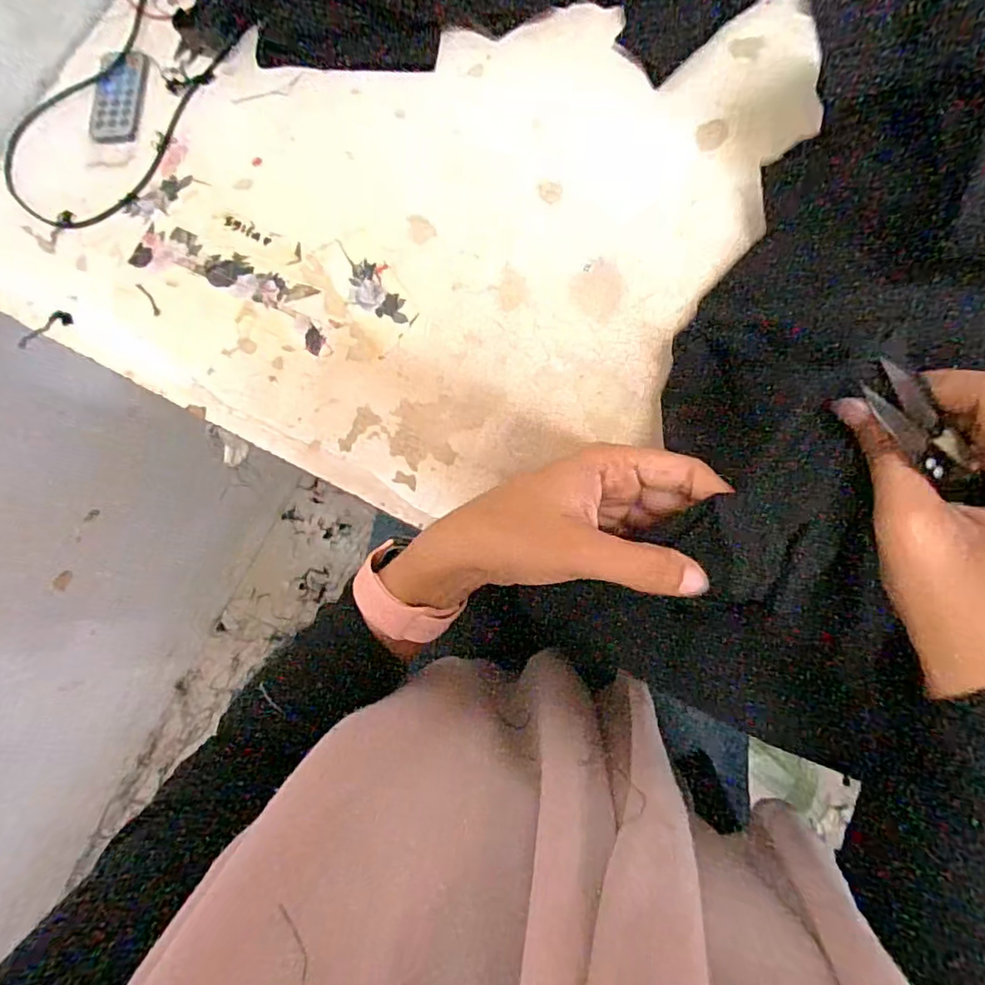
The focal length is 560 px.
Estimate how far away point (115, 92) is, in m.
0.462
